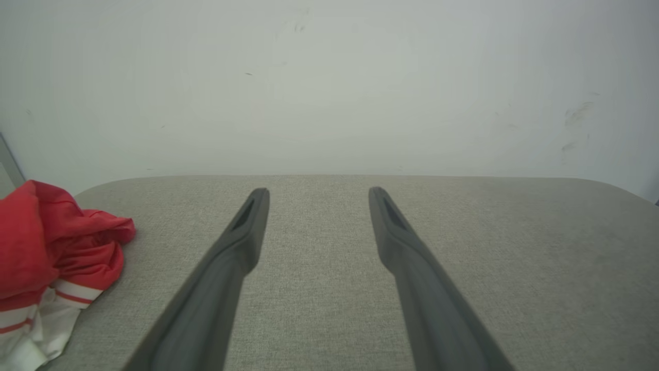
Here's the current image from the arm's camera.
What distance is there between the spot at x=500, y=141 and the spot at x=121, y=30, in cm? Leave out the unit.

90.4

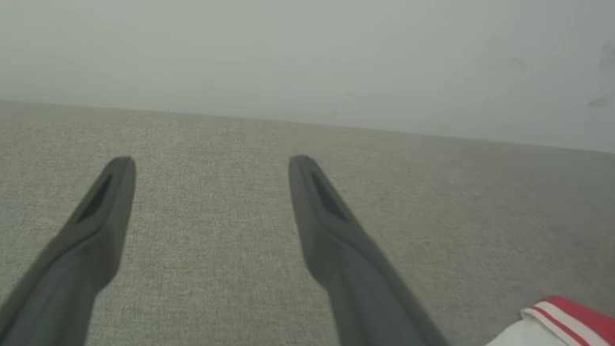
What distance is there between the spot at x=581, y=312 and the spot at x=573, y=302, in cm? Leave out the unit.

0.9

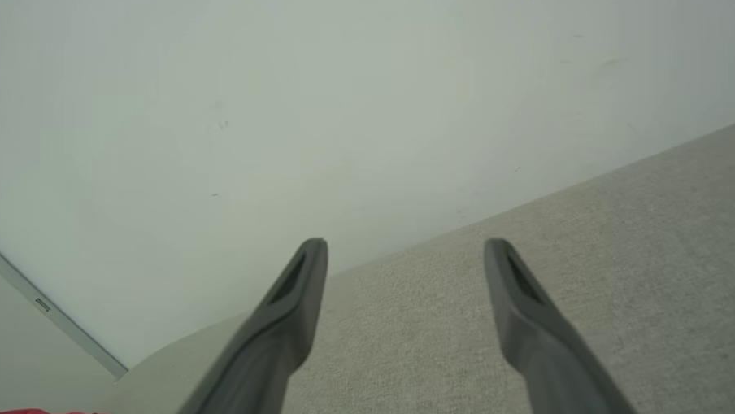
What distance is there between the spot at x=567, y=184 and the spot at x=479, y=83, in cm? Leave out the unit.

20.4

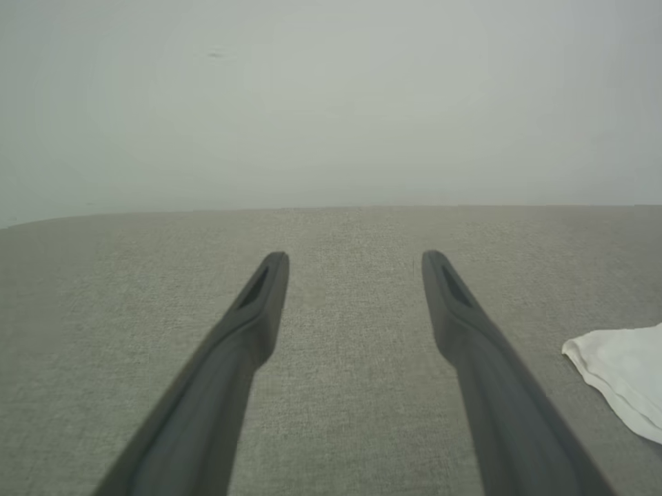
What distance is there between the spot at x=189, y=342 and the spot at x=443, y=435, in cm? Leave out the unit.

17.7

